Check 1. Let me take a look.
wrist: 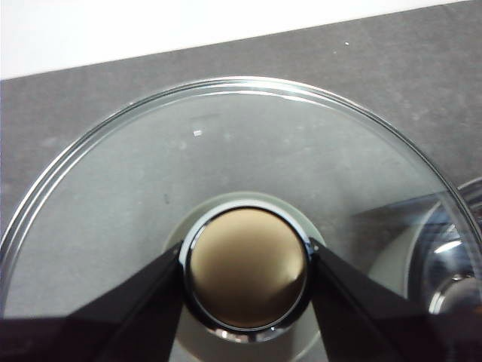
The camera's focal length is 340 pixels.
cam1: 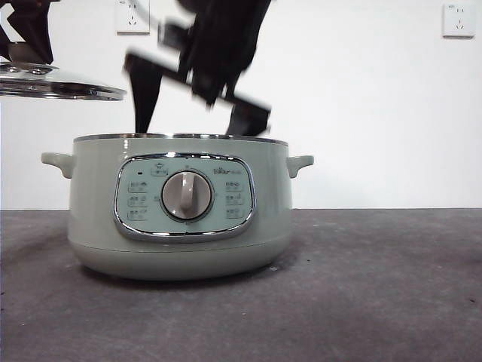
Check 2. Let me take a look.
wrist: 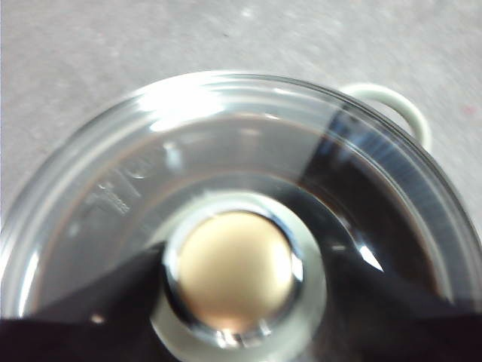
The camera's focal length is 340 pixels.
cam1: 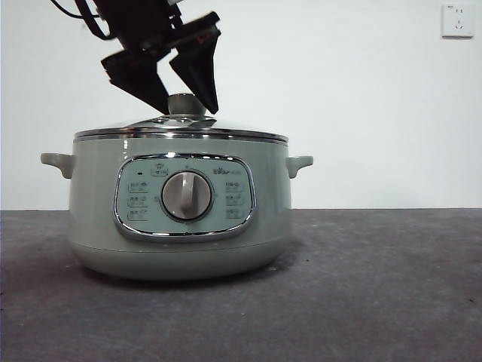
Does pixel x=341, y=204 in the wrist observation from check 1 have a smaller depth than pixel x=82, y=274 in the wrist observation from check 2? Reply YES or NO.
NO
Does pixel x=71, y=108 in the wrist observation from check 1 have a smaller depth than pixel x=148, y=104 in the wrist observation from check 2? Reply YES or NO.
NO
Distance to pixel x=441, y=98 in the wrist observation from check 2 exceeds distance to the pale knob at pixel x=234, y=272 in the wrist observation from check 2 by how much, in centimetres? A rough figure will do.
26cm
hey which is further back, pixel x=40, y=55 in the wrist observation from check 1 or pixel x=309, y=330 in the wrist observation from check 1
Pixel x=40, y=55 in the wrist observation from check 1
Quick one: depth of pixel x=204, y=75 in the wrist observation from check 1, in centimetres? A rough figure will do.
57cm
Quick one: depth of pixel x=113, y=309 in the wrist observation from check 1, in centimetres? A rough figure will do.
8cm
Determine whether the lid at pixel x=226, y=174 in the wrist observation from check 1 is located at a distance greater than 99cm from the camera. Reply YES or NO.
NO
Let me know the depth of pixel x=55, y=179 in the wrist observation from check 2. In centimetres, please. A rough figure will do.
15cm
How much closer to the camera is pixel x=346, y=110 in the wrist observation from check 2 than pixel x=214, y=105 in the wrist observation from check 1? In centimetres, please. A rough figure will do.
37cm
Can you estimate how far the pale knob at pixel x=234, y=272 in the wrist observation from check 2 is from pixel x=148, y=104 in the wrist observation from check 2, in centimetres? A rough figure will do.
10cm
